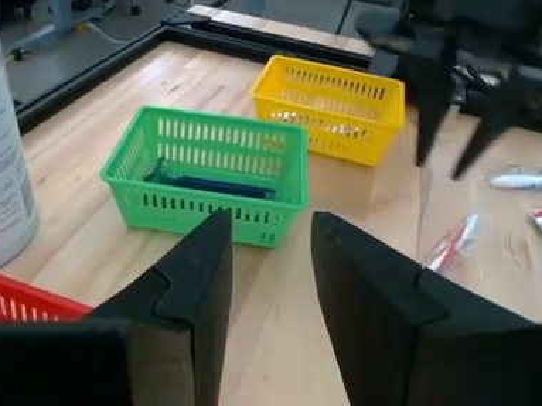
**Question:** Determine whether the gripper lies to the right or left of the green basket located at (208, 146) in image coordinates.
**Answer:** right

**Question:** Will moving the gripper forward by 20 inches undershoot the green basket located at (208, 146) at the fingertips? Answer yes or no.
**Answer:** no

